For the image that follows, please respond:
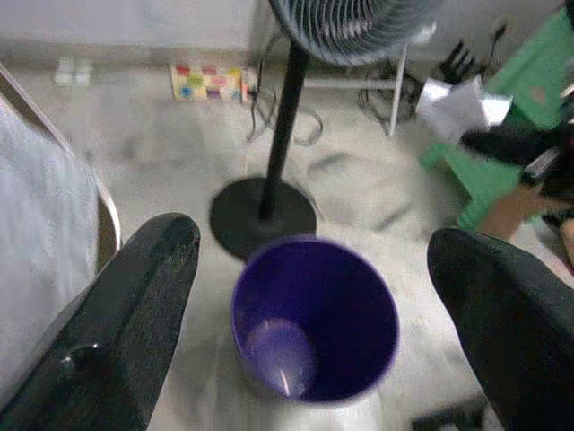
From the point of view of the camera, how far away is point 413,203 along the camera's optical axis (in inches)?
46.14

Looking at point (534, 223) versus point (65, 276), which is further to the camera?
point (534, 223)

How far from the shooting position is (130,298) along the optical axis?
0.062 m

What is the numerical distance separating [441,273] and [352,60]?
49.3 cm

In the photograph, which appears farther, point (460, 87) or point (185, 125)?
point (185, 125)

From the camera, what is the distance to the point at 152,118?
111.1cm

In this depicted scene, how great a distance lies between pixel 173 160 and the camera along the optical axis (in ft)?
3.416

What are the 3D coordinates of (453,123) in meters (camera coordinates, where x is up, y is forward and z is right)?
(0.086, 0.338, 0.151)

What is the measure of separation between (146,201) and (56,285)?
2.720 feet

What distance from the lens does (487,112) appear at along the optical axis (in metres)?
0.316

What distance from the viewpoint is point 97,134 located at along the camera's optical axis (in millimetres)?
1027

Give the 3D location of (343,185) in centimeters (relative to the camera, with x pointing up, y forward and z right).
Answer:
(9.4, 114.1, 16.2)

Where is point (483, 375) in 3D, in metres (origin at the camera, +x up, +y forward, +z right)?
(-0.034, 0.078, 0.041)

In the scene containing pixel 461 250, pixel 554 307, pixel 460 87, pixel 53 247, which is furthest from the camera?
pixel 460 87

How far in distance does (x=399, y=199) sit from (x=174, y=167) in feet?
2.284

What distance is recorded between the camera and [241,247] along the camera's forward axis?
0.922 meters

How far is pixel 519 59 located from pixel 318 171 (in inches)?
24.76

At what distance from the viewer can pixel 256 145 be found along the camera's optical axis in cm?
115.0

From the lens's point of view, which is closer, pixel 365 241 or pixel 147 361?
pixel 147 361

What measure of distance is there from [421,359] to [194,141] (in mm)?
868

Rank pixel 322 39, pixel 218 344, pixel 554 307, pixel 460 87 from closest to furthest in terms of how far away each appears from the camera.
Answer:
pixel 554 307 → pixel 460 87 → pixel 322 39 → pixel 218 344

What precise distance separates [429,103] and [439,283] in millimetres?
298

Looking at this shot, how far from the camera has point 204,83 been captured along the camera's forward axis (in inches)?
49.49
